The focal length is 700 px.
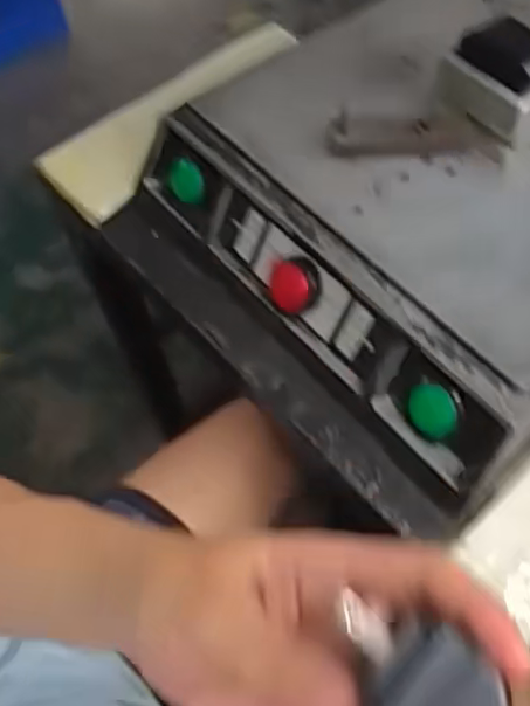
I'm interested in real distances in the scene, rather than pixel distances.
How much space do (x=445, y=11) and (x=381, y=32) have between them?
0.06m

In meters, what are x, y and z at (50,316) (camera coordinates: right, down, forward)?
(-0.401, -0.076, 1.393)

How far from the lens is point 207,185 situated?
578mm

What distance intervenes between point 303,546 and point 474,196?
1.125ft

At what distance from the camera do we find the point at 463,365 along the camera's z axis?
0.44 meters

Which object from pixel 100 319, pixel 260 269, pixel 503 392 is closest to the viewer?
pixel 503 392

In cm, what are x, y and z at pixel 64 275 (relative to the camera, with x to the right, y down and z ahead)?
(-39.4, -16.2, 145.5)

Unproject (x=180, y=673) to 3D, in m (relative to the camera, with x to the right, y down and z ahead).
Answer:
(-0.029, 0.114, 0.266)

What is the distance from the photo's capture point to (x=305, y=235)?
1.668 ft

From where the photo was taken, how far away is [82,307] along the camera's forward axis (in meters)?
1.38

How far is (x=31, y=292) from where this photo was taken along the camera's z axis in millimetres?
1428

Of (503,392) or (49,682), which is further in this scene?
(49,682)

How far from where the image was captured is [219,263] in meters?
0.58

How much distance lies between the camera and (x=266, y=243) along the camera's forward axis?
54.4 centimetres

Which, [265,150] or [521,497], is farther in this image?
[265,150]

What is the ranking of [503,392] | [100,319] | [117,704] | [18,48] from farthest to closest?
[18,48], [100,319], [117,704], [503,392]

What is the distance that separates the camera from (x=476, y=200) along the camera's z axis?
1.644ft

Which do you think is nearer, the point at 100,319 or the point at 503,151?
the point at 503,151

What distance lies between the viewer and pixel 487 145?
1.679ft

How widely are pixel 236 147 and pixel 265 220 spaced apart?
0.07 meters

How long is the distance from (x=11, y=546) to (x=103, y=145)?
409 millimetres

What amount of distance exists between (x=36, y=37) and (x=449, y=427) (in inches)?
66.04

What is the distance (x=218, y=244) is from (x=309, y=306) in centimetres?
10.7
